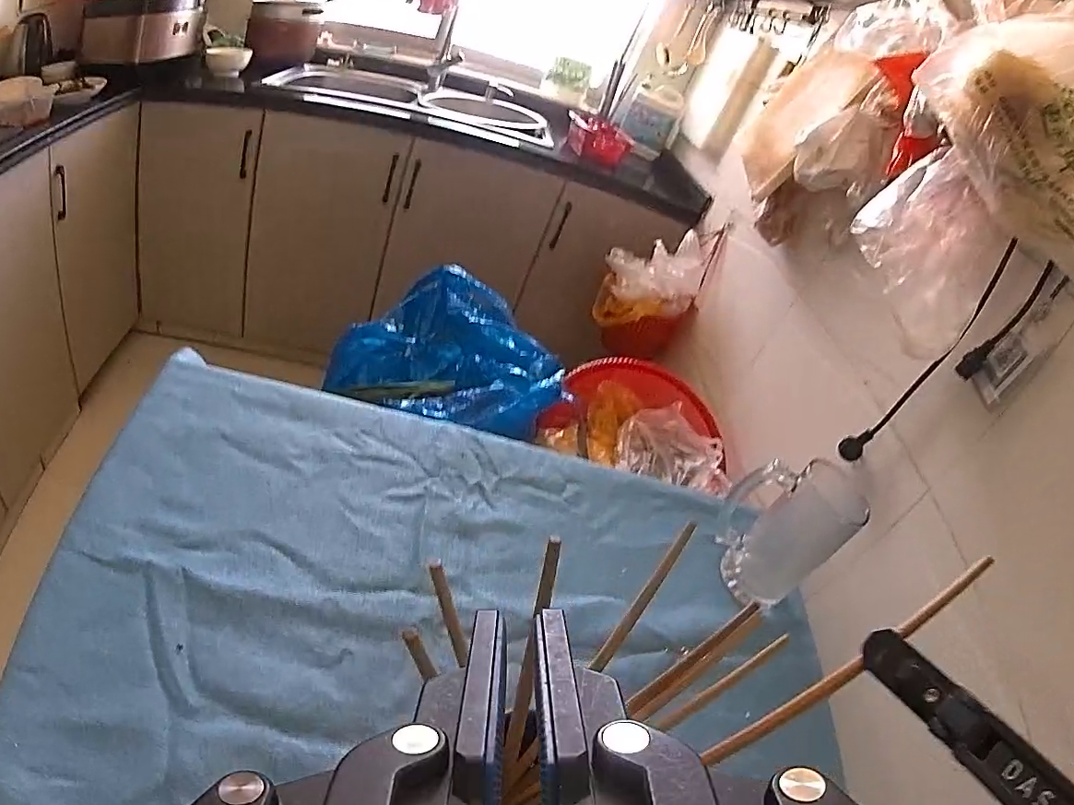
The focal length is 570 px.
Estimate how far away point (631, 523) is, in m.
0.555
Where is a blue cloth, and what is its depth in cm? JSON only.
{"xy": [235, 574], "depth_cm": 37.5}
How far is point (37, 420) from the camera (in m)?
0.951
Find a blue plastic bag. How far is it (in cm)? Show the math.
Position in the image: (450, 354)
Edge pixels: (370, 322), (562, 372)
Size in the image = sqrt((562 - 370)^2 + (372 - 322)^2) = 198 px
Actual size ≈ 28.5 cm
Distance from the camera = focal length * actual size / size in the image = 570 * 28.5 / 198 = 82.0 cm
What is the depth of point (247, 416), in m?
0.471
